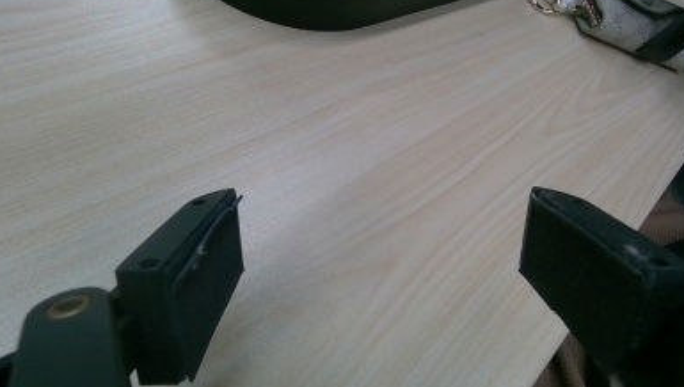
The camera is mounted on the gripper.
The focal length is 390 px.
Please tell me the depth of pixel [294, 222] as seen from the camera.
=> 152 millimeters, roughly.
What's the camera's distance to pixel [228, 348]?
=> 125 millimeters, roughly.
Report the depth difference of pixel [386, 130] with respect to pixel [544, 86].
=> Estimated -61 millimeters.
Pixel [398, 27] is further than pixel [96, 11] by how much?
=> About 62 millimeters further away.
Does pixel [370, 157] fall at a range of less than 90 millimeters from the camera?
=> no
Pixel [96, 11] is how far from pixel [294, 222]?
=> The distance is about 129 millimeters.
